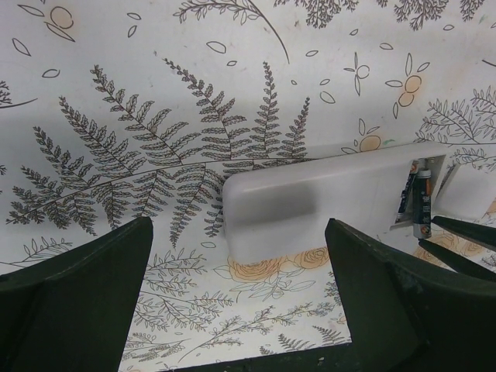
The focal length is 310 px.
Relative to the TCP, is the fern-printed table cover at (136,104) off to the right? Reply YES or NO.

NO

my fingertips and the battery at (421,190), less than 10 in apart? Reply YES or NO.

YES

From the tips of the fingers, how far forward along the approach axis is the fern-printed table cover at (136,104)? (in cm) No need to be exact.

3

